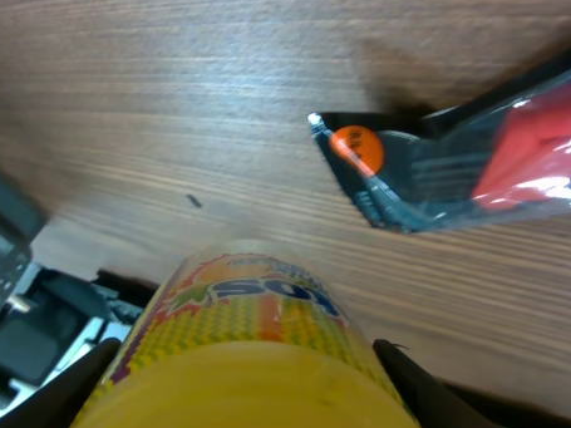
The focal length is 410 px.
Operator: What's the as-the-crow-flies distance from the surface at 73,112 to the surface at 13,109 in centimetres? Reply in plain English.
Robot: That's roughly 6.4 cm.
Operator: Does the surface at 408,96 appear closer to the camera than the surface at 111,299 in this picture? Yes or no?
Robot: yes
Operator: Would you say the surface at 73,112 lies more than 15 cm from where the camera is? Yes or no?
Robot: yes
Operator: Give me the range from the camera to the surface at 133,293. Answer in centimetres. Reply in plain English.
Robot: Looks like 48.4 cm.
Operator: How far from the camera would you say the surface at 341,272 is in centimetres? Reply in plain English.
Robot: It's 27.8 cm away.
Operator: Camera distance of the surface at 83,201 in centimetres? Reply in plain English.
Robot: Looks like 34.8 cm.
Operator: What distance is the surface at 13,109 from the camera at in centimetres? Reply in plain English.
Robot: The surface at 13,109 sits about 26.7 cm away.
